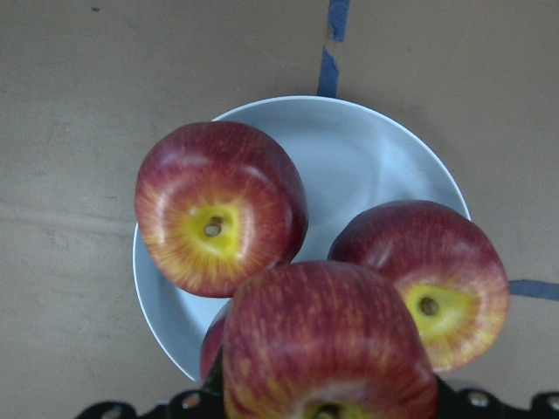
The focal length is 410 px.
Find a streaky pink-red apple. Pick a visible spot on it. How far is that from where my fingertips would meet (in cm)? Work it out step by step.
Where the fingertips would meet: pixel (311, 356), depth ≈ 16.0 cm
Streaky pink-red apple: pixel (220, 200), depth ≈ 15.7 cm
Ahead = object depth - fingertip depth = 15.7 - 16.0 = -0.3 cm
Right of the fingertips ≈ -3.6 cm
Down from the fingertips ≈ -6.2 cm
Total distance = √(ahead² + right² + down²) = √((-0.3)² + (-3.6)² + (-6.2)²) = 7.2 cm
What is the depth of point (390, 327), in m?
0.110
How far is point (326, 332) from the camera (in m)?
0.107
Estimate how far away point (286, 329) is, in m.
0.108
